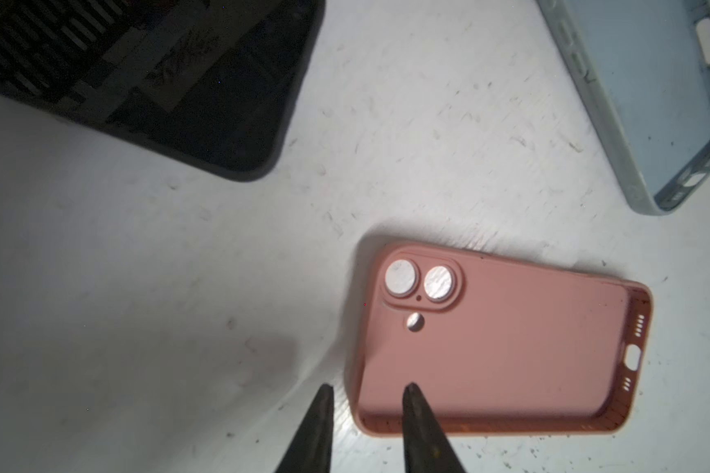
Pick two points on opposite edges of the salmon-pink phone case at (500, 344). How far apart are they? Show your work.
Actual size ≈ 7.6 cm
Opposite edges: (485, 434), (516, 261)
Apparent size = √((516 - 485)² + (434 - 261)²) = 176 px
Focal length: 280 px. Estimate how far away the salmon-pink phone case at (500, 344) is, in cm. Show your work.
Depth = focal length × actual size / apparent size = 280 × 7.6 / 176 = 12.1 cm
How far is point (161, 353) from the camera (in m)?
0.096
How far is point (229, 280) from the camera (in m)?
0.100
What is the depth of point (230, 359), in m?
0.102
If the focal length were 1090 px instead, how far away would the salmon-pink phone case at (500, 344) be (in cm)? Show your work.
Depth = focal length × actual size / apparent size = 1090 × 7.6 / 176 = 47.1 cm
